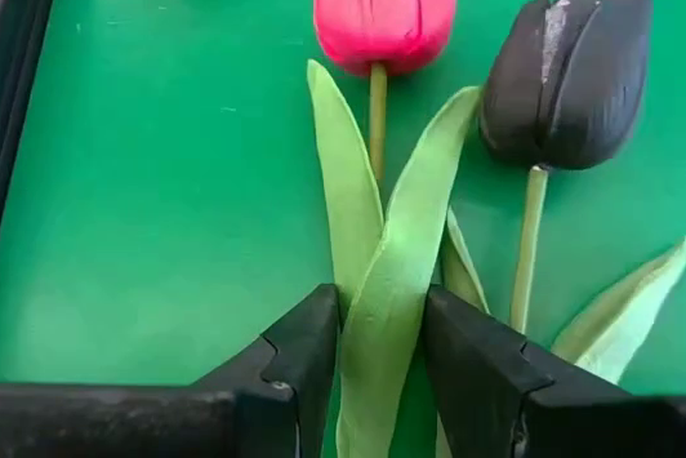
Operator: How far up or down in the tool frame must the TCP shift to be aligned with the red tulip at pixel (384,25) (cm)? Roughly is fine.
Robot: 7 centimetres up
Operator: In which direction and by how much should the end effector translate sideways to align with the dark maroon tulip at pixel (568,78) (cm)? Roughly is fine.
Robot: 4 centimetres right
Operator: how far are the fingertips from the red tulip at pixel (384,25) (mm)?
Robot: around 72 millimetres
